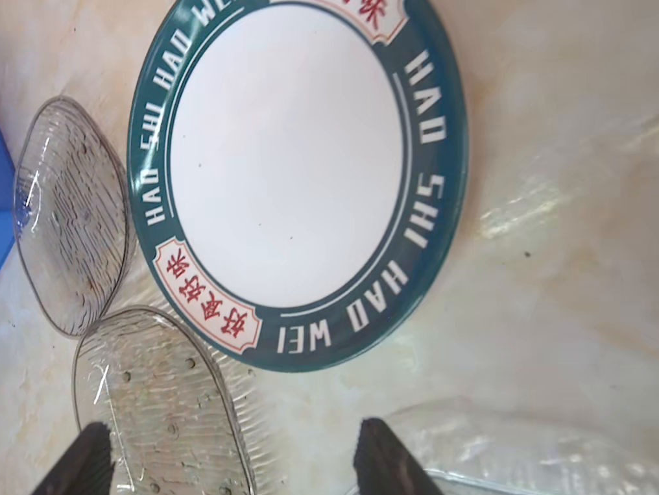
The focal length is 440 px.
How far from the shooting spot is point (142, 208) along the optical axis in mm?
236

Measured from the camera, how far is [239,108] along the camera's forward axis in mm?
214

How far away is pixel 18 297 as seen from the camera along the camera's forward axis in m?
0.344

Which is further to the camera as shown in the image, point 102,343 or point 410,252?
point 102,343

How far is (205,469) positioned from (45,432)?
0.623ft

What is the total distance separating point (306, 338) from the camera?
0.649 ft

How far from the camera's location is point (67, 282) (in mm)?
302

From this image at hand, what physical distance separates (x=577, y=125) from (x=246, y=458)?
202 millimetres

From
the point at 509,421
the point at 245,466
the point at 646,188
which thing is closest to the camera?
the point at 646,188

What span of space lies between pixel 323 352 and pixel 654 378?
102mm

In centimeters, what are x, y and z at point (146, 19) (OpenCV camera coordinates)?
(-11.2, -13.1, 23.8)

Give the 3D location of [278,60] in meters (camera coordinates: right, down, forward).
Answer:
(-0.025, -0.083, 0.198)

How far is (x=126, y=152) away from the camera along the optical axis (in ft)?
0.848

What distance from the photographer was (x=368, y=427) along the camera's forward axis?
0.318ft

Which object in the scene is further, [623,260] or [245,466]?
[245,466]

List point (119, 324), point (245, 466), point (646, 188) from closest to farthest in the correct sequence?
point (646, 188) < point (245, 466) < point (119, 324)

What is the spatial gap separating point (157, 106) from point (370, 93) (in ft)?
0.405

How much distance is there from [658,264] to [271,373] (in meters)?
0.153

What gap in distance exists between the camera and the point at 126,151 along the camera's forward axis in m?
0.258

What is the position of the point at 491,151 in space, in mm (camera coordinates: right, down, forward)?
(55, -33, 168)

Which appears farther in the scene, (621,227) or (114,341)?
(114,341)

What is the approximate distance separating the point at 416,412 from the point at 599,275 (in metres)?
0.080

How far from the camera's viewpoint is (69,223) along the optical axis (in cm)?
29.5
